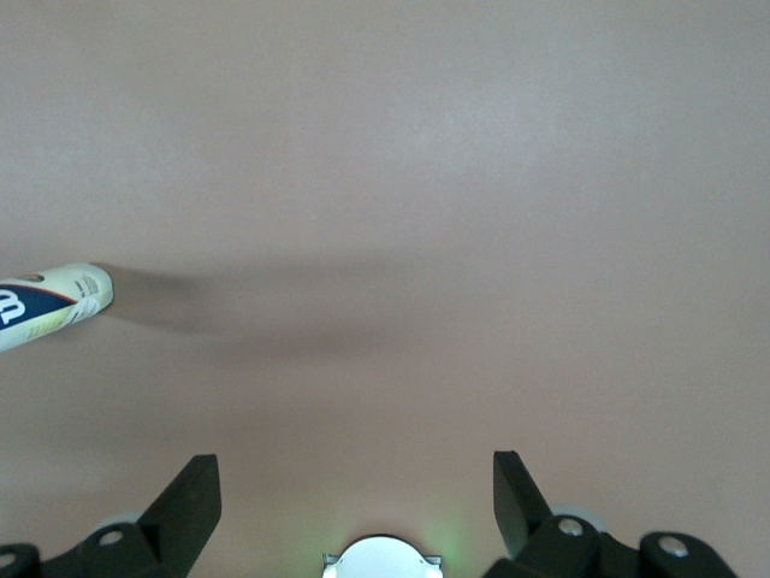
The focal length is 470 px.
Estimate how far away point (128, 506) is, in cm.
72.8
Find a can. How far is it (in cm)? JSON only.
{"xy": [43, 301], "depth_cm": 52.6}
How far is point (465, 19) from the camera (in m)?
0.560
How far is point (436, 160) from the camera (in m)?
0.596
